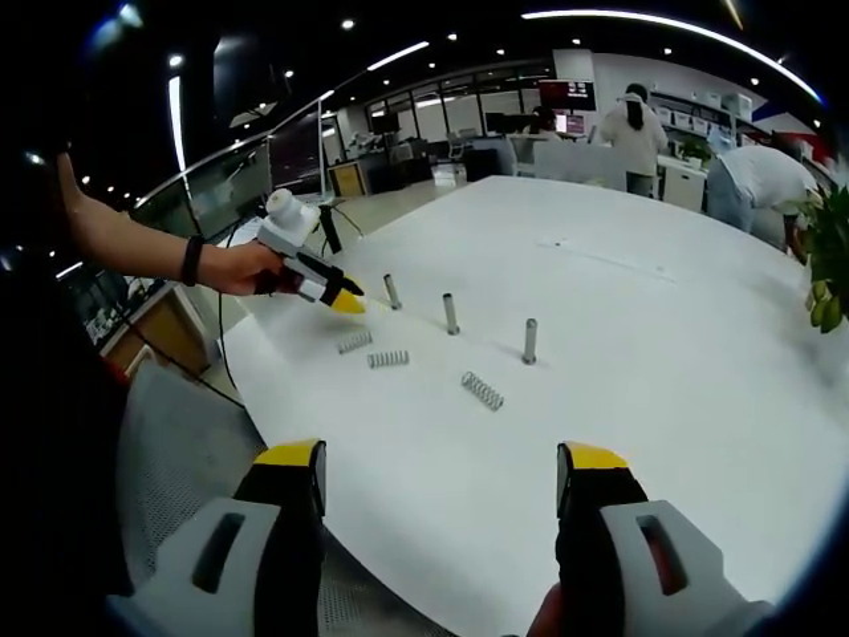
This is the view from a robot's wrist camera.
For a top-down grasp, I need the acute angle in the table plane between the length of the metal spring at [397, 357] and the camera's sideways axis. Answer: 1 degree
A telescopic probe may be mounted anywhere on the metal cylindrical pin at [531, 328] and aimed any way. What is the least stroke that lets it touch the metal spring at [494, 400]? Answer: 5.4 cm
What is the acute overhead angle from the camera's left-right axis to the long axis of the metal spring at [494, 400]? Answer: 55 degrees
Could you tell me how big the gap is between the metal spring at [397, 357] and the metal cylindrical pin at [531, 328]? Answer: 13.7 cm
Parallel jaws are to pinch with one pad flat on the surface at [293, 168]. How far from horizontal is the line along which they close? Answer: 12 degrees
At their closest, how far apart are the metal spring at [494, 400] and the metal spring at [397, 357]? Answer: 7.7 cm
